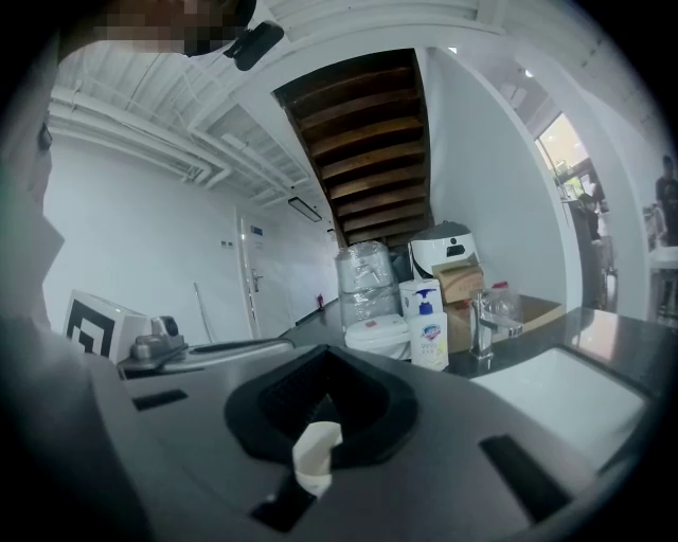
> How far back is the spot at pixel (273, 213) relative to the spot at pixel (239, 167), as seen by the camera?
113 cm, approximately.
> Depth reading at the spot at pixel (344, 129)?
The spot at pixel (344, 129) sits about 127 cm away.
> Going by depth from the camera, is the spot at pixel (209, 339) the nearer one relative to the spot at pixel (335, 203)?
Yep
> What is the distance between the camera and the spot at pixel (360, 203)?
It's roughly 194 cm from the lens.
> I'm checking: the spot at pixel (327, 303) further than 900 cm from the camera?
Nope
> Measure the straight-line distance from the spot at pixel (360, 203) to the spot at pixel (239, 167).
They're about 167 cm apart.
